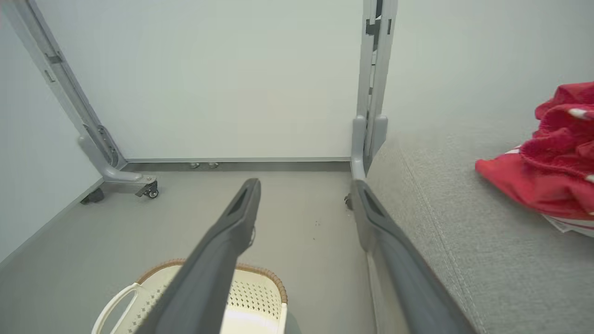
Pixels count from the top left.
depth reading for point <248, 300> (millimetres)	474
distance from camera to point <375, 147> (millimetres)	759
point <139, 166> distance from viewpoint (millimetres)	1007
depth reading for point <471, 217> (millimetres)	240
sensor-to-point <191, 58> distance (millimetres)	678
